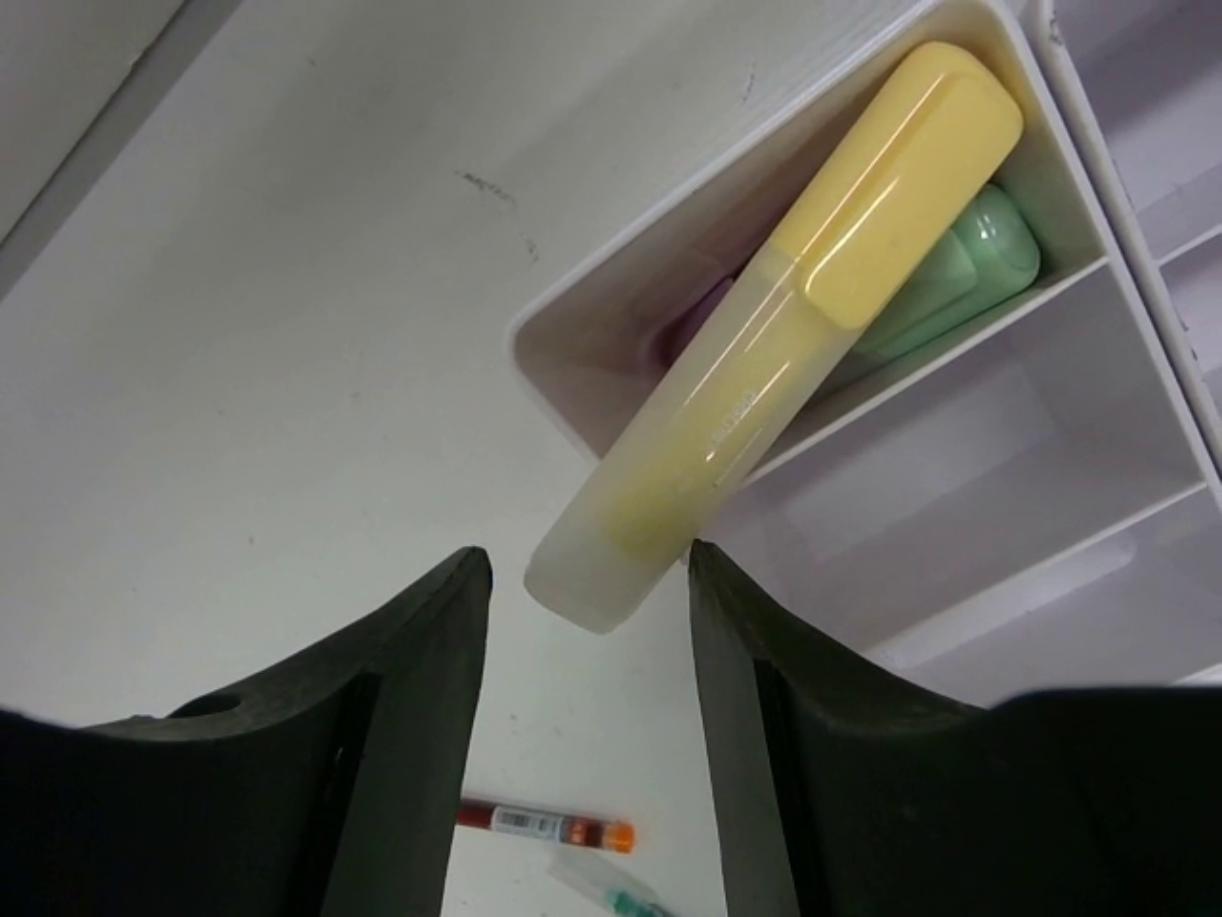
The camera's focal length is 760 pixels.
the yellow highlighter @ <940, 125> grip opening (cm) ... 2.3
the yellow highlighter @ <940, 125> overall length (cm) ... 11.9
